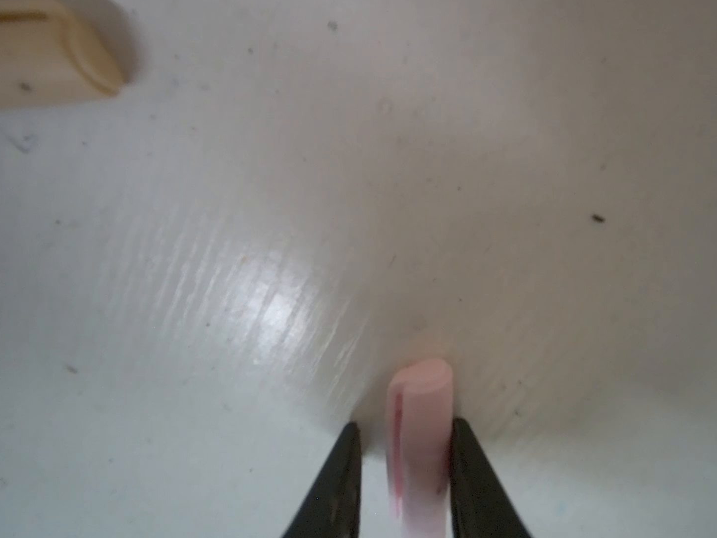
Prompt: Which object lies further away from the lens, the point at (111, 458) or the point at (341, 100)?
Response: point at (111, 458)

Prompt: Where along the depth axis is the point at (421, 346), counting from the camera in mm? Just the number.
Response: 87

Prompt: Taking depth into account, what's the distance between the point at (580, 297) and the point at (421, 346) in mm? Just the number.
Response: 42

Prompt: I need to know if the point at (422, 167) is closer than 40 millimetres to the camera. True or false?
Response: False.

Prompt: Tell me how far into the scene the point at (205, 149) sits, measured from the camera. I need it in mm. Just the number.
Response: 74

